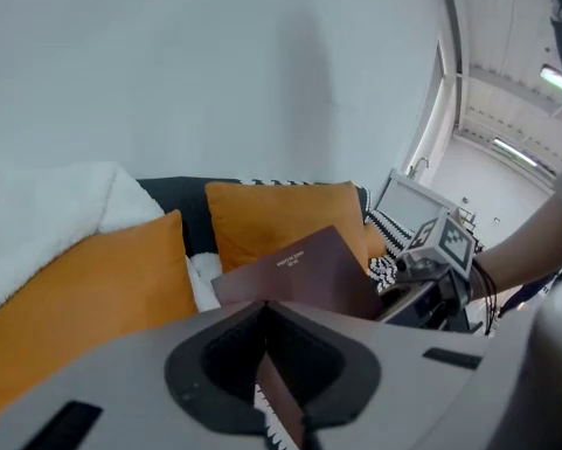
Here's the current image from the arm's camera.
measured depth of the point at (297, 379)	8 centimetres
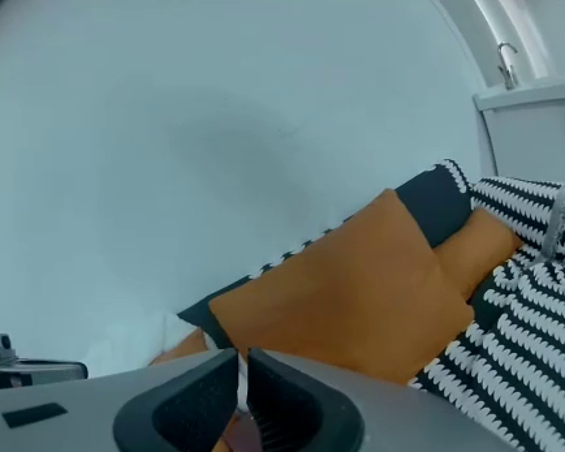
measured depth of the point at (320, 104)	53 centimetres
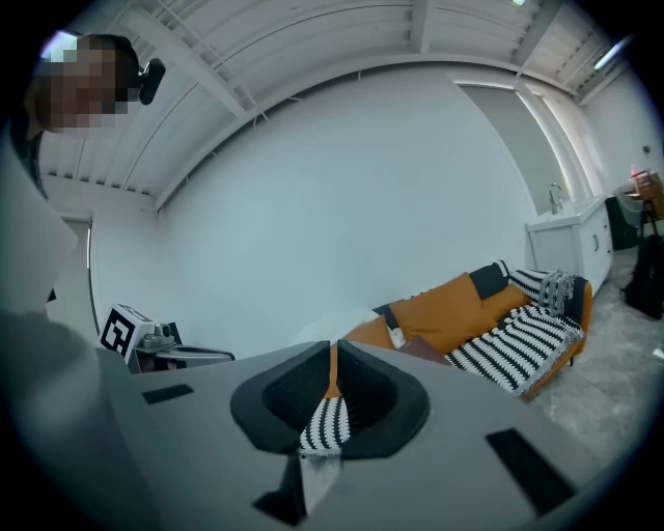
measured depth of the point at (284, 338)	121 centimetres
